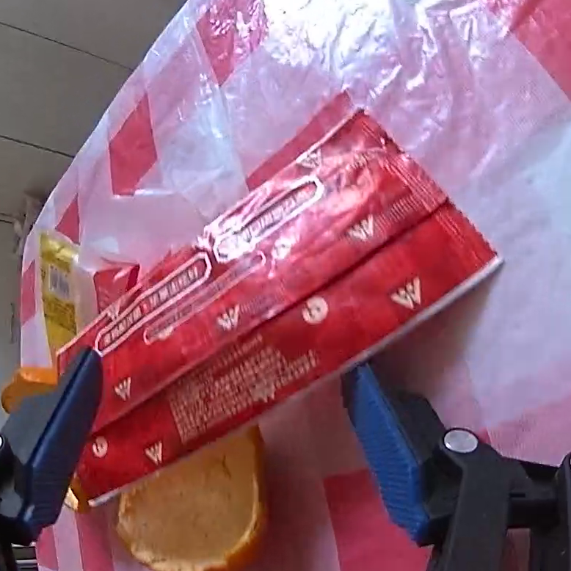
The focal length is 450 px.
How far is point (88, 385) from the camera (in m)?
0.107
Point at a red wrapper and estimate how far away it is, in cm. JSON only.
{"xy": [439, 258], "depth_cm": 10.3}
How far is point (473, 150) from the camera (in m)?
0.115
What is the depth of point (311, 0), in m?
0.183
